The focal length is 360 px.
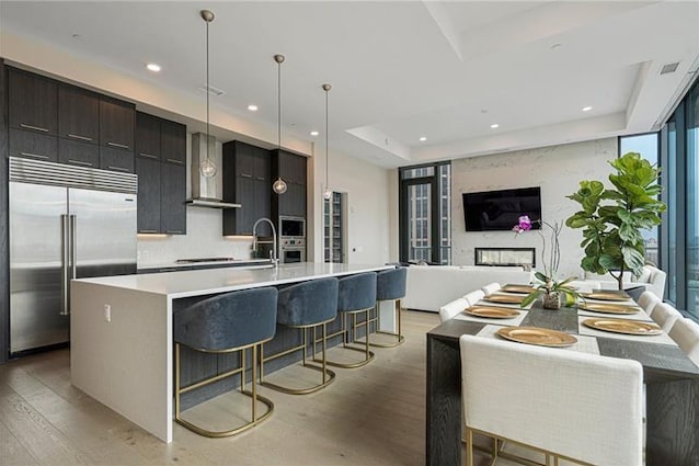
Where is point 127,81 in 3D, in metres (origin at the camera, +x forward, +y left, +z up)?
(4.16, 2.57, 1.75)

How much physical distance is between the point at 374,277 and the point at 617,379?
2544 mm

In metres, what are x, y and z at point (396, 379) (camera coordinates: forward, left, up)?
(3.11, -0.40, -1.28)

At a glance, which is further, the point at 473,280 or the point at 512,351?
the point at 473,280

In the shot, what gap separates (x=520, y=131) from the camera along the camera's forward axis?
7355 millimetres

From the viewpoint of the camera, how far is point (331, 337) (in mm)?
3860

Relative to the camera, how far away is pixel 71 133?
12.7ft

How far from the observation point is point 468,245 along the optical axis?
27.8 feet

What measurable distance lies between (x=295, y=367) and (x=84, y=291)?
6.10 feet

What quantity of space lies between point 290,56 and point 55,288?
3459 mm

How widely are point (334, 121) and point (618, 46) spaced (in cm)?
367

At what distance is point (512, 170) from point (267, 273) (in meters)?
6.65

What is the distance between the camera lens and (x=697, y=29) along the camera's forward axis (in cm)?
327

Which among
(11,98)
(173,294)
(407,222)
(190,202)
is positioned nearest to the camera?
(173,294)

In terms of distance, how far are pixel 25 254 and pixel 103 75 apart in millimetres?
2060

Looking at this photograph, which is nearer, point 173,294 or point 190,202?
point 173,294

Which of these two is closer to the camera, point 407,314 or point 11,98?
point 11,98

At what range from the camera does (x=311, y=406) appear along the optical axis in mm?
2625

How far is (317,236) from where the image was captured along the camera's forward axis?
696 cm

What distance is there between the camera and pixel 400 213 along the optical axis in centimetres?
961

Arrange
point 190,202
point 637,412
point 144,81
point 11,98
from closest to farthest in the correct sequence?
point 637,412 → point 11,98 → point 144,81 → point 190,202

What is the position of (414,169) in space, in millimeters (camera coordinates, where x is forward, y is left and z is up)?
(9487, -1726, 1681)

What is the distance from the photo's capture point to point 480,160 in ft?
27.6
